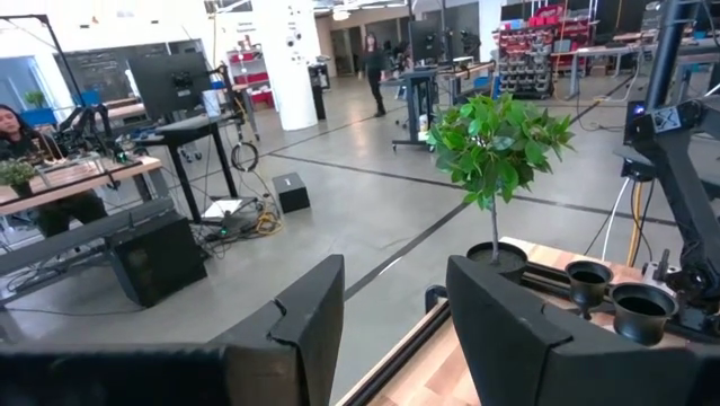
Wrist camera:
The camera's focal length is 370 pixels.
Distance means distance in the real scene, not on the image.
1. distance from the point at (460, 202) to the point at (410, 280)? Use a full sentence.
The distance from the point at (460, 202) to the point at (410, 280) is 1.15 meters.
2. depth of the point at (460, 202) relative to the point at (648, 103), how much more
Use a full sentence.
The depth offset of the point at (460, 202) relative to the point at (648, 103) is 2.13 meters.
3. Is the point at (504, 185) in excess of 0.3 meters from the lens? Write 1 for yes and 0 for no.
1
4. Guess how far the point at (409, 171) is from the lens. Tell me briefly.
The depth of the point at (409, 171) is 4.00 meters.
